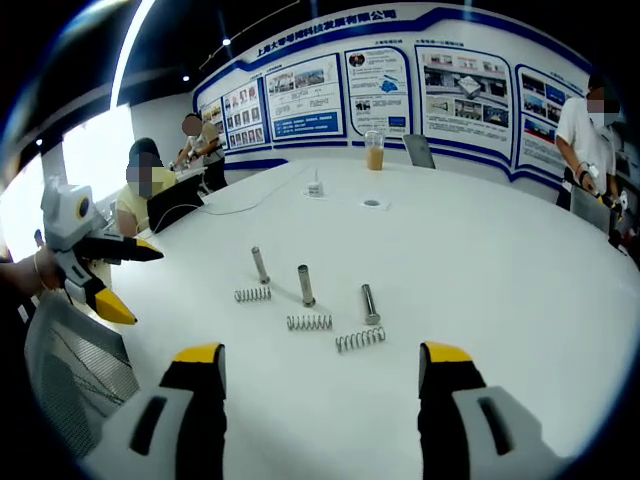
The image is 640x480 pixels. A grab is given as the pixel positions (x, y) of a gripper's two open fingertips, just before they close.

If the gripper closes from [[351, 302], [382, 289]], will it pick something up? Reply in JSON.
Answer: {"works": true}

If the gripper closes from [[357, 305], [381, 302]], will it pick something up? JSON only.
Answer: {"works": true}

